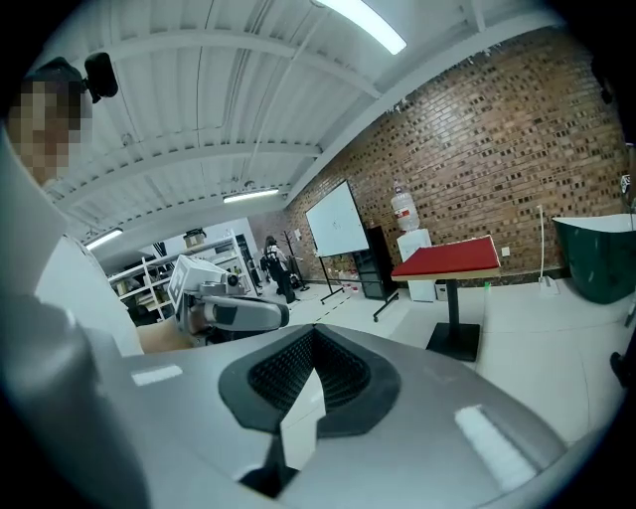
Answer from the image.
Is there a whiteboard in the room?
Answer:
Yes, a whiteboard stands on a frame in front of the brick wall.
Camera-to-table @ (449, 259) range? Tell me briefly.
Answer:
0.72 meters, roughly.
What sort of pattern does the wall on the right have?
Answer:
It has a brick pattern in mixed brown and tan tones with scattered darker bricks.
What is the distance between the camera and point (298, 139)? Tell me briefly.
Answer:
The camera is 2.29 meters from point (298, 139).
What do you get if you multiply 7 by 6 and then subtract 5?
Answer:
Thirty-seven
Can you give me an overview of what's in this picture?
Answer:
This is a fisheye view of a large indoor room with a white arched ceiling, bright strip lights and a brick wall. A whiteboard on a stand, a water dispenser, a red-topped table and a dark green tub stand around the room, with shelves further back. A grey surface with a dark textured piece fills the foreground, and a person with a blurred face is at the left edge.
